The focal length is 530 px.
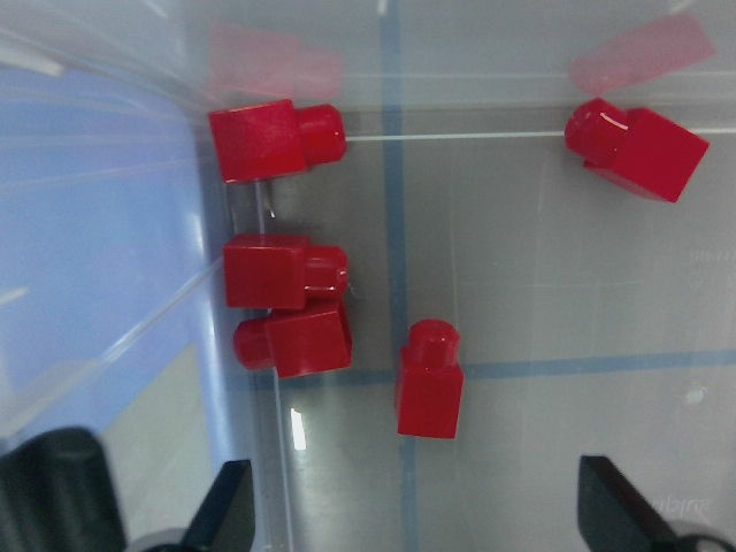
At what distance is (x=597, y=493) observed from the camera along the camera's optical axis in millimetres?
132

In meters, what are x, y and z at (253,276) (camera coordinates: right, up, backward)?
(-0.070, 0.001, -0.316)

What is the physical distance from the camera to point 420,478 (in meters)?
0.42

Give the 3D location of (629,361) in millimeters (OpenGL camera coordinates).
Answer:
(193, -62, -399)

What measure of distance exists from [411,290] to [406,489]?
0.551 ft

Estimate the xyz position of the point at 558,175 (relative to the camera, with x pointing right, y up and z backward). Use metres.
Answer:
(0.126, 0.069, -0.360)

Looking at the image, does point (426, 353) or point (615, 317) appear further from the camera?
point (615, 317)

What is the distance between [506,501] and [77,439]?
13.69 inches

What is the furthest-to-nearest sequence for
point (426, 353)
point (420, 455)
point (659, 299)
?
point (420, 455)
point (659, 299)
point (426, 353)

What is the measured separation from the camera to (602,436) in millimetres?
415

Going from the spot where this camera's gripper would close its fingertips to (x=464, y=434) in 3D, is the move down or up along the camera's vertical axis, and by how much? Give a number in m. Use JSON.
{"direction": "down", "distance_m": 0.063}

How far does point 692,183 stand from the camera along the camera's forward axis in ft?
1.19

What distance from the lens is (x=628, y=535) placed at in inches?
4.53

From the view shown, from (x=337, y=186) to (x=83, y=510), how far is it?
23.2cm

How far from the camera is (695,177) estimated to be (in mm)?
361

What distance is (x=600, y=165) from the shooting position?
32.9 centimetres

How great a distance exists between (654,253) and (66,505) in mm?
374

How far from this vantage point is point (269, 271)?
12.45 inches

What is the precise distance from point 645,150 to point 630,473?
0.852ft

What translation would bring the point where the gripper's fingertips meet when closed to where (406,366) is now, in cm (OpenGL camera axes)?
(1.1, -0.1, -19.6)

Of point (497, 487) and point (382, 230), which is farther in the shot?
point (497, 487)

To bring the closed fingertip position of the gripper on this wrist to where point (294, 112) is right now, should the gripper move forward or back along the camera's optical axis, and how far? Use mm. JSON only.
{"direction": "forward", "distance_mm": 149}

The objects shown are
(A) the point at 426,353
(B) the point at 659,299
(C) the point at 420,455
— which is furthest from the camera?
(C) the point at 420,455

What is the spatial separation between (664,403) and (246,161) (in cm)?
35.3

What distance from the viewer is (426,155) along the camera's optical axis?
353 millimetres

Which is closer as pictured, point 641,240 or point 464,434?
point 641,240

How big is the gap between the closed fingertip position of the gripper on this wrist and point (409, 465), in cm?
27.4
